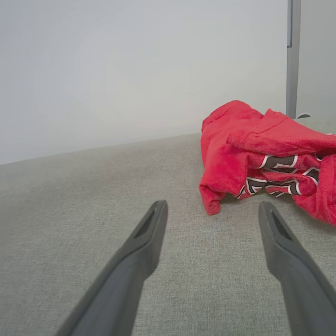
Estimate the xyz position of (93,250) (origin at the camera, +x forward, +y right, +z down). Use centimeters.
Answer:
(26.4, -7.9, 8.8)

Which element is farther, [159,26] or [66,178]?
[159,26]

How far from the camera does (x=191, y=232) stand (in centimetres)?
24.2

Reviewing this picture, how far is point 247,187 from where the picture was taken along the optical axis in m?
0.244

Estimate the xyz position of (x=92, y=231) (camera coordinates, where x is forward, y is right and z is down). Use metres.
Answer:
(0.286, -0.086, 0.074)

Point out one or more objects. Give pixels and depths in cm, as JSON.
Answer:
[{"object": "garment", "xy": [285, 153], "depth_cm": 20.8}]

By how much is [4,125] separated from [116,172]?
0.574m

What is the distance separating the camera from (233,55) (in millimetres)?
552

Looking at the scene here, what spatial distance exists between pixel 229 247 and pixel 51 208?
25.6 cm

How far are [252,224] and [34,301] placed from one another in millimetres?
223

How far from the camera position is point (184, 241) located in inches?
9.32

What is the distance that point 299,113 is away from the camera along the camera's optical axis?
1.952ft

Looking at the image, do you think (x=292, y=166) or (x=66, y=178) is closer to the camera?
(x=292, y=166)

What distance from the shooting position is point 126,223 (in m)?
0.280

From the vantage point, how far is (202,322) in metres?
0.175

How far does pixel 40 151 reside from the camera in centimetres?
79.8

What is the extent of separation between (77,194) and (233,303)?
268mm

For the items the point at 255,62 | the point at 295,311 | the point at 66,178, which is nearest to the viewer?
the point at 295,311
